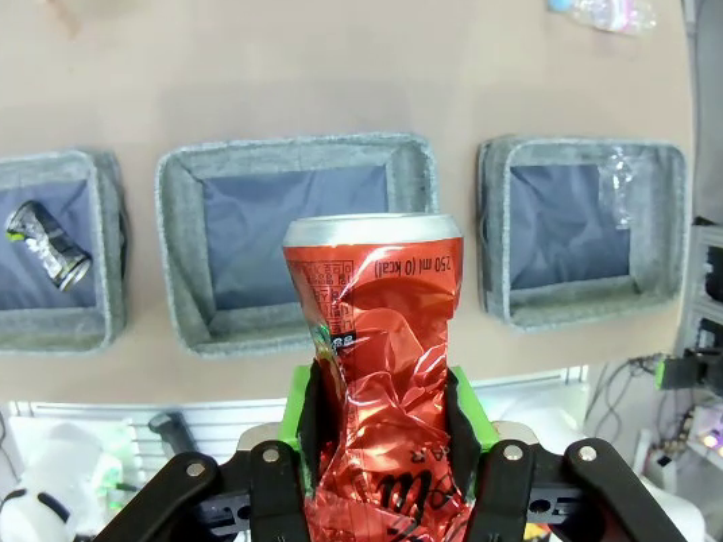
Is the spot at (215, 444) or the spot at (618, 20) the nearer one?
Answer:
the spot at (618, 20)
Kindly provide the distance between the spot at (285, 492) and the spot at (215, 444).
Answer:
about 747 millimeters
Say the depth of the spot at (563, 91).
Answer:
about 582 millimeters
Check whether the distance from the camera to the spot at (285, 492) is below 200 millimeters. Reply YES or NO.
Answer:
YES
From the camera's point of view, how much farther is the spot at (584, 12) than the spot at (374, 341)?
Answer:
about 415 millimeters
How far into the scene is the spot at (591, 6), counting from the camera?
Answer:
about 528 millimeters
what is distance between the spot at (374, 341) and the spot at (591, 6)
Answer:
about 623 millimeters
